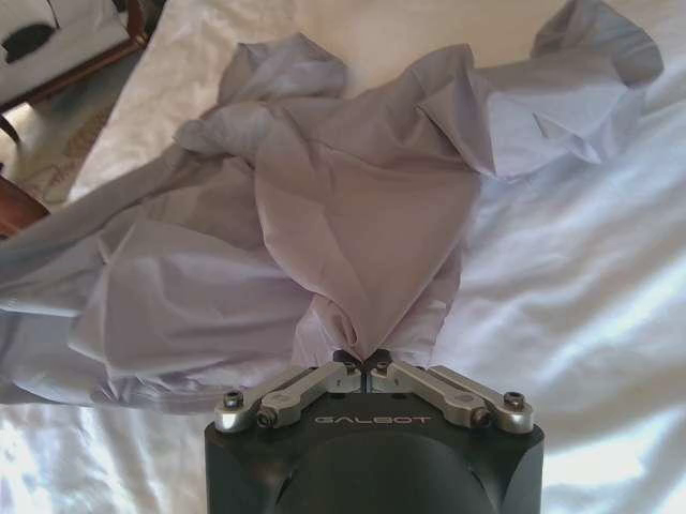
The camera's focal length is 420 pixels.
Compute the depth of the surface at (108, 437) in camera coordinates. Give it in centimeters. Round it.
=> 44 centimeters, roughly.
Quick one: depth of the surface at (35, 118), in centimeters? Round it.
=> Approximately 358 centimeters.
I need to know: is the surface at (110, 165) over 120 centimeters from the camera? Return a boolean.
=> false
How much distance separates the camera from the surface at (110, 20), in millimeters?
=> Approximately 2747 millimeters.
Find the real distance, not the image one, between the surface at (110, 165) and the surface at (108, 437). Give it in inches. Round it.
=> 22 inches or so.
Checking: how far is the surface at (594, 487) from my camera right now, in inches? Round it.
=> 10 inches from the camera.
